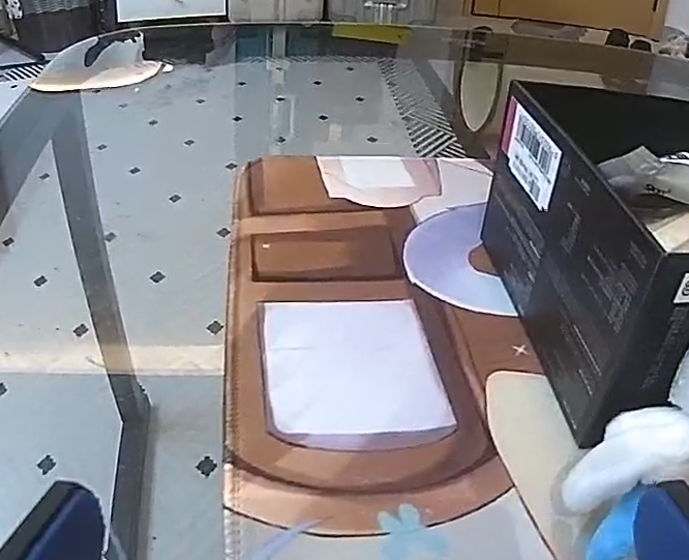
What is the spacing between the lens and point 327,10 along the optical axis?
1.833 m

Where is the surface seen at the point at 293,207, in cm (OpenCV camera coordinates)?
(-2.3, -3.2, 28.2)

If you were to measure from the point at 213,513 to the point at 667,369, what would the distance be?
13.3 cm

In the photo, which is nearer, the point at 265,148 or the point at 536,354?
the point at 536,354

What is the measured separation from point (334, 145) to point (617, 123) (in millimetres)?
159

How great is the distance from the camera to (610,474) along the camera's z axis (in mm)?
140

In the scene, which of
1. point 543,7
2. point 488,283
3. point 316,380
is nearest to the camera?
point 316,380

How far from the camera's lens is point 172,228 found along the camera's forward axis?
0.901 feet

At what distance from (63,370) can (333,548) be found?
4.52 inches

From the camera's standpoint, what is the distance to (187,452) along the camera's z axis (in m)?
0.179

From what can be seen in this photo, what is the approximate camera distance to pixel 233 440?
17.9cm

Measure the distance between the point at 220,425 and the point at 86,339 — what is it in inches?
2.67

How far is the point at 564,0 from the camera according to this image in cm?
227.7

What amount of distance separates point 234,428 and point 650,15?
2767 mm

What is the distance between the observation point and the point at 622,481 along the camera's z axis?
138 millimetres

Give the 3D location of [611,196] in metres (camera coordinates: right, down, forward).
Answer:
(0.072, -0.023, 0.161)

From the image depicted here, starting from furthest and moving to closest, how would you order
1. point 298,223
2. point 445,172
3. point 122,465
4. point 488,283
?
1. point 445,172
2. point 298,223
3. point 488,283
4. point 122,465

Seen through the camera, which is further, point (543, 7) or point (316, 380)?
point (543, 7)

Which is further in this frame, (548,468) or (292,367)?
(292,367)

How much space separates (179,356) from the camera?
211 millimetres

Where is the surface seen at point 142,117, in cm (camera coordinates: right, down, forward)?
(-12.6, -10.1, 37.3)

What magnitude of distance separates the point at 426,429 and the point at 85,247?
169 mm

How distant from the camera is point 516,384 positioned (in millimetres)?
203
